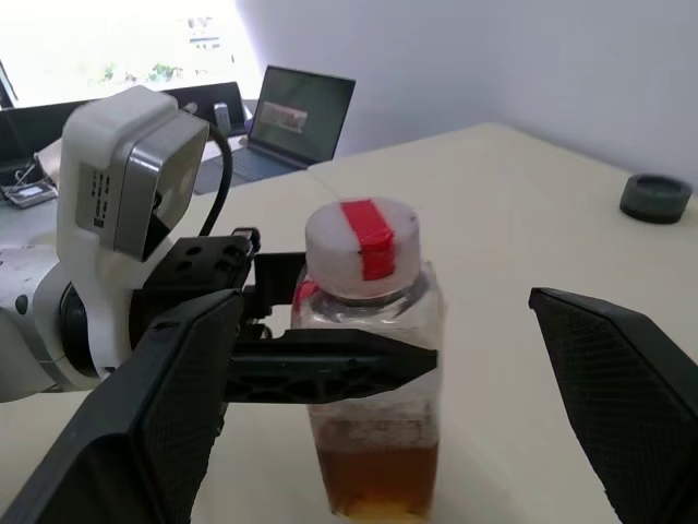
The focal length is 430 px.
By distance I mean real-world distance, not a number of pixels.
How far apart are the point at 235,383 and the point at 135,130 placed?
0.260 feet

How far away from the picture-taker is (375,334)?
13.0 centimetres

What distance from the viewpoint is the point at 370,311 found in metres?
0.132

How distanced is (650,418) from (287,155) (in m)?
0.965

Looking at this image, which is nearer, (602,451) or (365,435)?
(602,451)

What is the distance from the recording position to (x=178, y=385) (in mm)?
67

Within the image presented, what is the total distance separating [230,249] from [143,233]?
49mm

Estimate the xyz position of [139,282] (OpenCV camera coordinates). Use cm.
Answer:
(-7.0, 0.7, 14.8)

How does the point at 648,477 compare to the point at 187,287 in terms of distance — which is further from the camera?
the point at 187,287

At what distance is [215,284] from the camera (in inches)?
5.86

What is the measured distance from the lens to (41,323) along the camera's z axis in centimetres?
15.7

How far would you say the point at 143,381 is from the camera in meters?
0.063

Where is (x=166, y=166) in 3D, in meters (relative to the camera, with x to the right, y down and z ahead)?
(-0.048, -0.026, 0.118)

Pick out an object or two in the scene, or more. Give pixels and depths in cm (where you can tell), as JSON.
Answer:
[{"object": "amber drink", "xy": [376, 480]}, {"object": "red-and-white cap", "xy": [360, 247], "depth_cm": 12.1}]

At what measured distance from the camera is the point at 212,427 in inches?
3.23

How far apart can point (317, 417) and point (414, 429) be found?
3.7cm

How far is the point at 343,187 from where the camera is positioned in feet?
1.939
